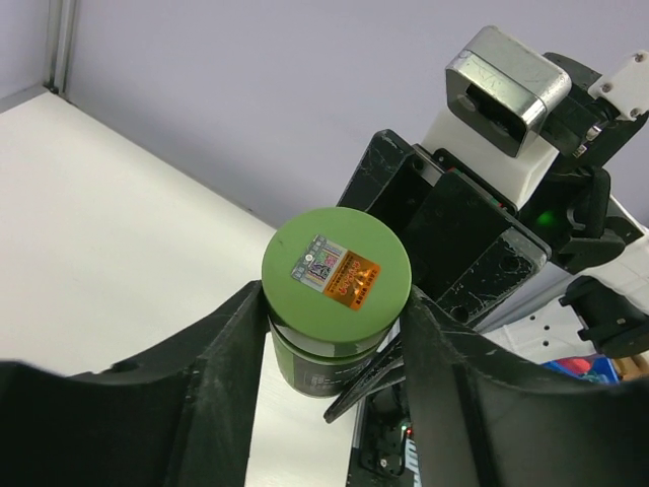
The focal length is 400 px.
From the camera, how far is the surface at (192,38)?
A) 13.0 inches
B) 6.6 inches
C) 25.7 inches
Answer: C)
Work out how far the surface at (192,38) is from the surface at (53,217).
A) 28.8 inches
B) 14.1 inches
Answer: B)
What's the camera's distance to the surface at (53,217)?
A) 47.6 inches
B) 21.8 inches
Answer: B)
Find the distance between the surface at (617,197) and the camera.
A) 16.8 inches
B) 26.6 inches
Answer: B)
Depth estimate for the surface at (237,417), please.
A) 8.2 inches
B) 32.3 inches
C) 4.1 inches
D) 16.2 inches
Answer: C)
What is the depth value of the surface at (239,237)?
A) 61.6 inches
B) 90.9 inches
C) 41.8 inches
D) 28.3 inches
Answer: D)
